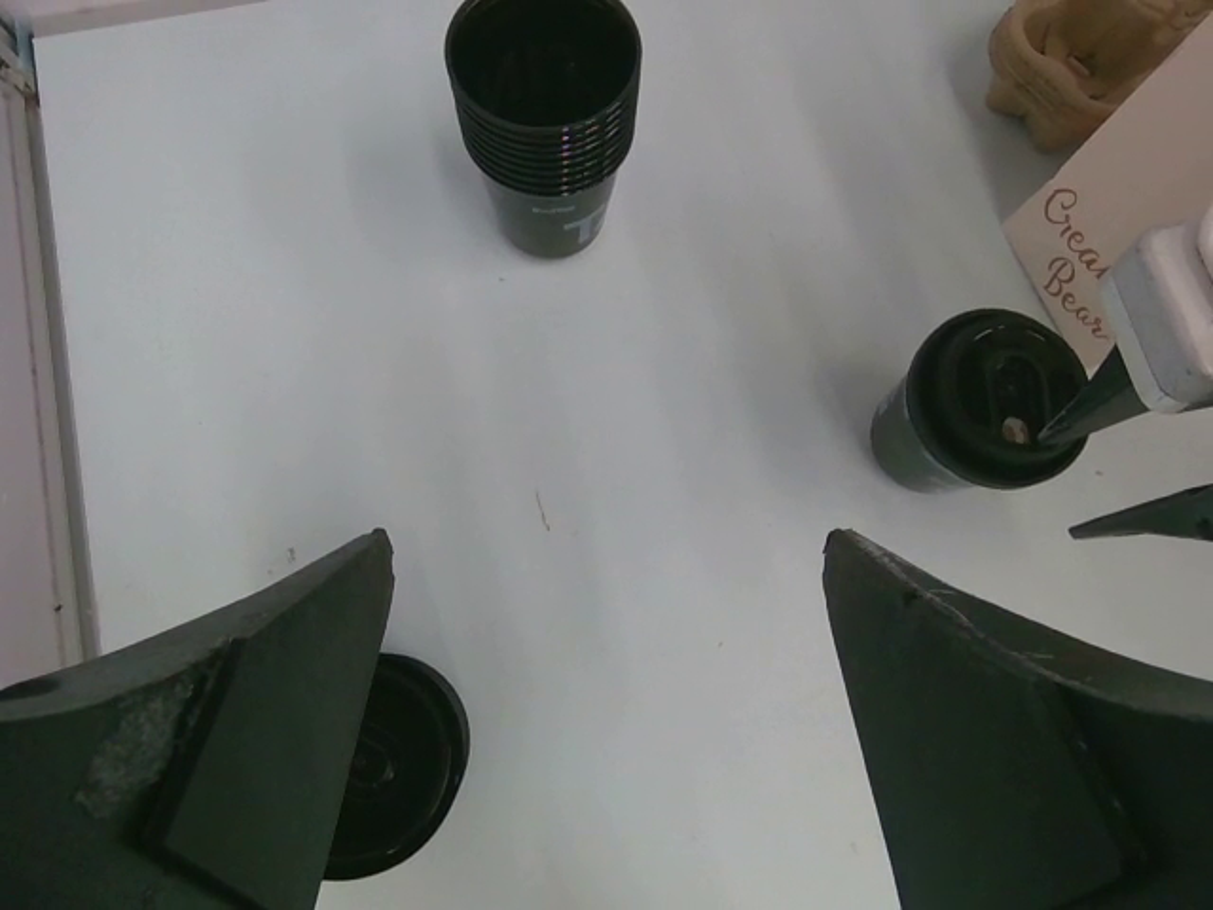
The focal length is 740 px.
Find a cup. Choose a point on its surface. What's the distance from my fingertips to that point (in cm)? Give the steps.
Where the fingertips would meet: pixel (604, 549), depth ≈ 14.9 cm
Cup: pixel (544, 71), depth ≈ 37.3 cm
Ahead = object depth - fingertip depth = 37.3 - 14.9 = 22.4 cm
Right of the fingertips ≈ -3.3 cm
Down from the fingertips ≈ -21.5 cm
Distance = sqrt(ahead^2 + right^2 + down^2) = sqrt(22.4^2 + (-3.3)^2 + (-21.5)^2) = 31.2 cm
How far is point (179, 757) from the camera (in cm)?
7.6
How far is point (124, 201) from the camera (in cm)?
44.9
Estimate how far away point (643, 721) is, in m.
0.40
